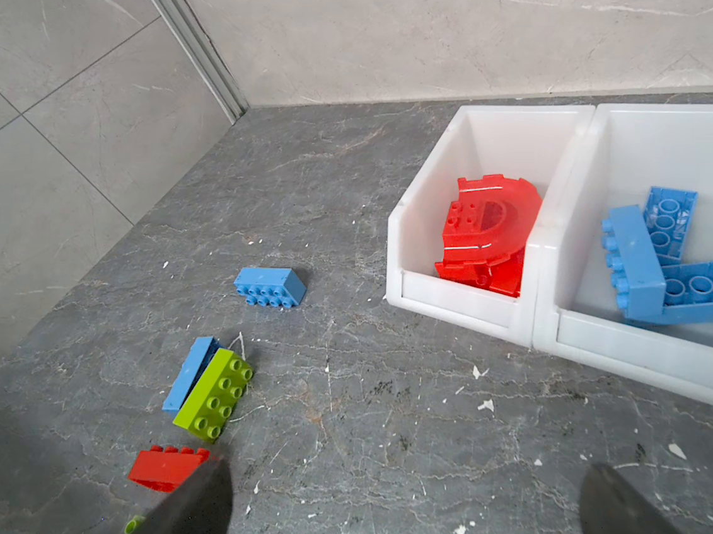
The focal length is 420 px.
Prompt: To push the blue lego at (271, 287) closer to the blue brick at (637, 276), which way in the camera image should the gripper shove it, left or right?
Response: Right

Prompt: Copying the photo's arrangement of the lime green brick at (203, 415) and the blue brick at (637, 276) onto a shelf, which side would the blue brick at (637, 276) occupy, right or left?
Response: Right

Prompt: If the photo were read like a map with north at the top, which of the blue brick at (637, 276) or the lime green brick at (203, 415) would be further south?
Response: The lime green brick

